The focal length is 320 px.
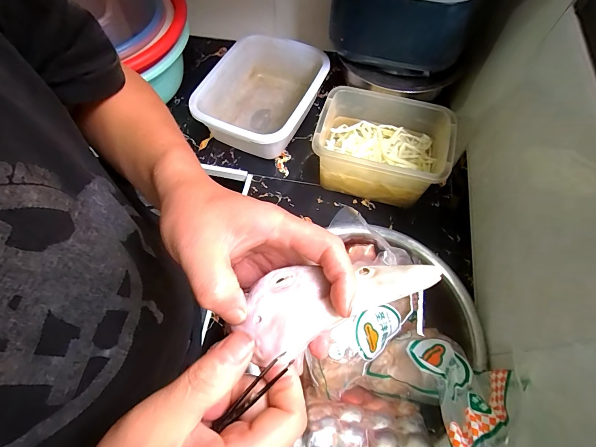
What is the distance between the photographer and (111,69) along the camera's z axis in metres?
0.273

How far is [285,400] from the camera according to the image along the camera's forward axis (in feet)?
0.558

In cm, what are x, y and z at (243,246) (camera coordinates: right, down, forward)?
(-3.4, 1.4, 19.5)

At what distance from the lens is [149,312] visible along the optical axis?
0.947 ft

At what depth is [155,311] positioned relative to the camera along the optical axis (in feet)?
0.971

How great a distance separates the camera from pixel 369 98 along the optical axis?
632 mm

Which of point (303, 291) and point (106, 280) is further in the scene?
point (106, 280)

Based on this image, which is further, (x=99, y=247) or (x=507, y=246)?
(x=507, y=246)

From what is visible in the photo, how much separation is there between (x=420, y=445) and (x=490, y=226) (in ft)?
1.023

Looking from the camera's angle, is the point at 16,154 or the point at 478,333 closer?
the point at 16,154

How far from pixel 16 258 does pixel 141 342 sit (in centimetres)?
12.6

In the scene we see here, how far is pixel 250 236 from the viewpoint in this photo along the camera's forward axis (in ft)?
0.635

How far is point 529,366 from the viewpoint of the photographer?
1.203 feet

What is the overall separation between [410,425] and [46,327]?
0.440 metres

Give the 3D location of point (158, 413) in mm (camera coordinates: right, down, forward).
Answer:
(-65, 89, 148)

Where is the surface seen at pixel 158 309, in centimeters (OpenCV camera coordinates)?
(-13.2, 8.2, 30.0)

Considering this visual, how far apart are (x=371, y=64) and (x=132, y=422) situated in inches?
26.52

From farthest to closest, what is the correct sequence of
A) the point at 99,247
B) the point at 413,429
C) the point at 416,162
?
the point at 416,162, the point at 413,429, the point at 99,247

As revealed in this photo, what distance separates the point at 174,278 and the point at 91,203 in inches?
4.91

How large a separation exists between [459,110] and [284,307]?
0.626 meters

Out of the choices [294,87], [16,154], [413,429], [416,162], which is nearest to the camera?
[16,154]

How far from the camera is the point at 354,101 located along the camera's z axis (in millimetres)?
649

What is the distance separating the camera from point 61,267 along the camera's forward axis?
0.217m
